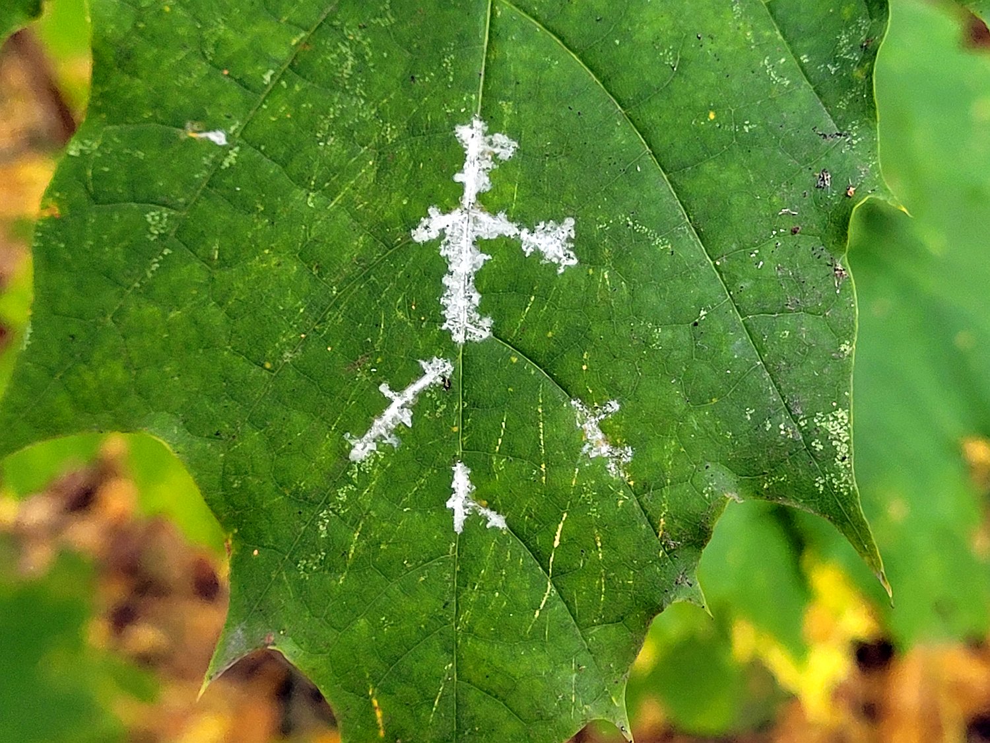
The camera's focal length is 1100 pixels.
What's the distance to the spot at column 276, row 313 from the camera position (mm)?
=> 142
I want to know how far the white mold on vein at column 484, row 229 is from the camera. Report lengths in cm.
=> 14.3
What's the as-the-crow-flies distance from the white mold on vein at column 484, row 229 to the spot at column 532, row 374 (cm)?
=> 2.0
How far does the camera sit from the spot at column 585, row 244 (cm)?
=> 14.2
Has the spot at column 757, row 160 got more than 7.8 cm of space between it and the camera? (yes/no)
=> Yes.
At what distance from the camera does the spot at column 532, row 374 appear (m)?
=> 0.143
